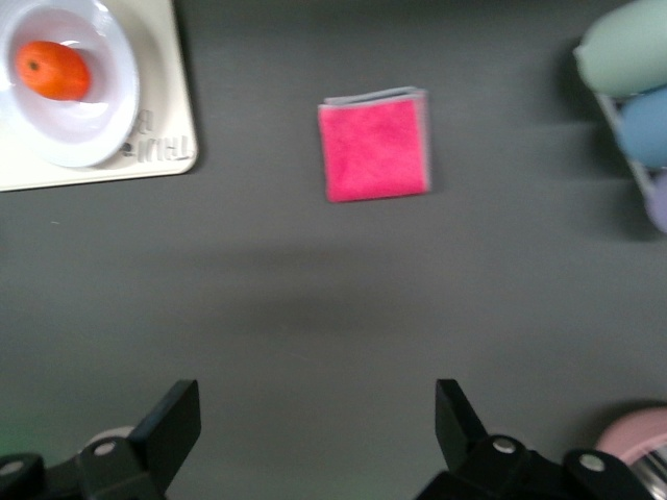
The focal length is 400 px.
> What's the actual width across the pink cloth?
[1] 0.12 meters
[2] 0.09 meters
1
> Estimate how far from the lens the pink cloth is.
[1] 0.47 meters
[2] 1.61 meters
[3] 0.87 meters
1
